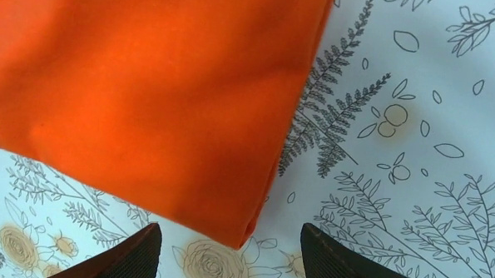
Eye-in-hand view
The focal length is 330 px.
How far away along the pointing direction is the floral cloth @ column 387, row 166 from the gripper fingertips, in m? About 0.014 meters.
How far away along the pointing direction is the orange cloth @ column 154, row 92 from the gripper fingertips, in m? About 0.041 meters.
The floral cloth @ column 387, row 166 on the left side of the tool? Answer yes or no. No.
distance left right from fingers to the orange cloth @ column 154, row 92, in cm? Around 3.3 centimeters left.
